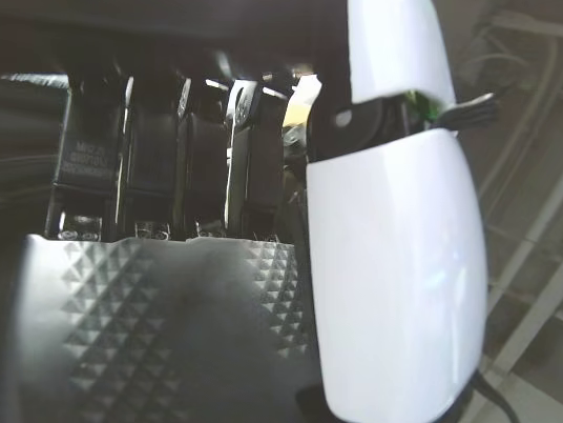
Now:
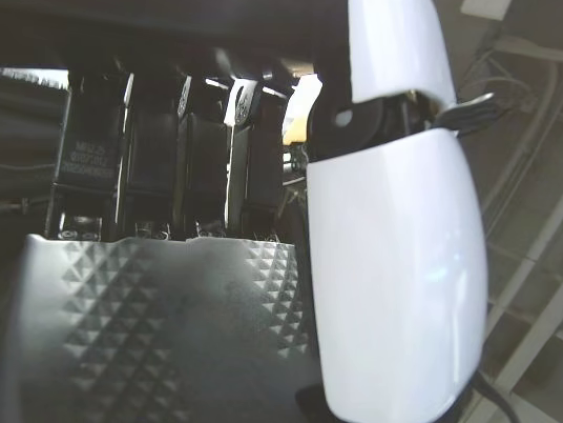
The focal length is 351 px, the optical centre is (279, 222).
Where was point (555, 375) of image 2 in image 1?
[554, 354]
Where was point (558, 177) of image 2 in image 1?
[558, 156]
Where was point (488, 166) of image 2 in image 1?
[487, 147]
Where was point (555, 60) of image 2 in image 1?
[555, 35]
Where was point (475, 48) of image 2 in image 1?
[472, 25]
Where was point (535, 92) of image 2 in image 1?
[534, 68]
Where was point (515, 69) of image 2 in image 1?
[514, 46]
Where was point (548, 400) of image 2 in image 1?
[547, 379]
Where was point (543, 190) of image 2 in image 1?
[543, 170]
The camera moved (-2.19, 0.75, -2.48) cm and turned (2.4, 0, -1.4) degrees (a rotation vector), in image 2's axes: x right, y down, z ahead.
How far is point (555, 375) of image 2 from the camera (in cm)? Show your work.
Same point in image 1: (554, 354)
Lens distortion: too large to triangulate
Estimated depth ≈ 225.4 cm
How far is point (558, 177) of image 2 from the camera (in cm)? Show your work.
Same point in image 1: (558, 156)
Lens distortion: too large to triangulate
Estimated depth ≈ 201.0 cm
